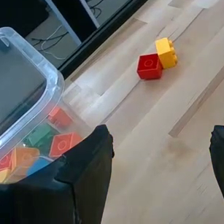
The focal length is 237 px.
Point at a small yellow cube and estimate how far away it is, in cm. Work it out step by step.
Position in the image: (165, 53)
Endpoints: (161, 38), (171, 67)
Apparent span = sqrt((171 - 161)^2 + (67 - 38)^2) = 31 px
Actual span ≈ 4.5 cm
Depth = focal length * actual span / apparent span = 237 * 4.5 / 31 = 34.4 cm
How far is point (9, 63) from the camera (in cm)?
31.8
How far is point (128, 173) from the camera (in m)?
0.28
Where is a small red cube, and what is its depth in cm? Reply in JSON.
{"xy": [149, 65], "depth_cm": 34.5}
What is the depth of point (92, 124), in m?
0.35
